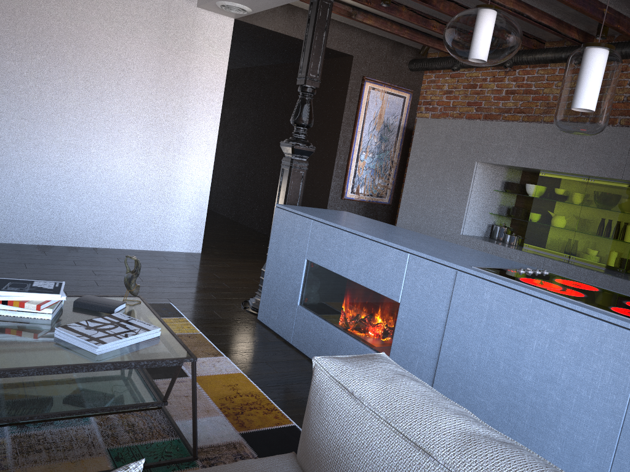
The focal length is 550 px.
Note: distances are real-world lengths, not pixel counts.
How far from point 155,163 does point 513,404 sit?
4.24 metres

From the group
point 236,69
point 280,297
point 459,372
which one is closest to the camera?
point 459,372

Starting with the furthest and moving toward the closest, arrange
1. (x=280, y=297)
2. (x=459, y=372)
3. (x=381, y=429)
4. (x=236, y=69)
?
(x=236, y=69) → (x=280, y=297) → (x=459, y=372) → (x=381, y=429)

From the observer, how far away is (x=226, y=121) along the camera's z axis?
919 centimetres

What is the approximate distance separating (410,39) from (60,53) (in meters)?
3.46

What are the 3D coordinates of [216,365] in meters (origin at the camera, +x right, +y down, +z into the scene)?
(-0.53, 0.68, 2.94)

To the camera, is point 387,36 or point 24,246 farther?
point 387,36

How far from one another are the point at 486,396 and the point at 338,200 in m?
4.58

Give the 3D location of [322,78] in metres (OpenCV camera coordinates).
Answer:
(0.10, -2.01, 6.81)

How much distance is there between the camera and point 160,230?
552 centimetres

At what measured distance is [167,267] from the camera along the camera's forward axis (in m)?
4.94

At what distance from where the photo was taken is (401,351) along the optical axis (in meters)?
2.62

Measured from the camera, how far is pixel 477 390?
2231mm

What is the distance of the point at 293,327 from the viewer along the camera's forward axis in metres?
3.44

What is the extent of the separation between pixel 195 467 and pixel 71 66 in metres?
4.02

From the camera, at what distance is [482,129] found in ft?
17.0

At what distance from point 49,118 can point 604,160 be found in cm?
461

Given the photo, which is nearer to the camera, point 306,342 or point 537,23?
point 306,342

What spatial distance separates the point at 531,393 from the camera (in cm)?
202

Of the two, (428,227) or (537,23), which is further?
(428,227)

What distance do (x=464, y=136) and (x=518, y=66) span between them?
1110 mm

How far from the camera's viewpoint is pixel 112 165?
5.14m

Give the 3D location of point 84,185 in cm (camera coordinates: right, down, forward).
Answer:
(-213, -50, 505)
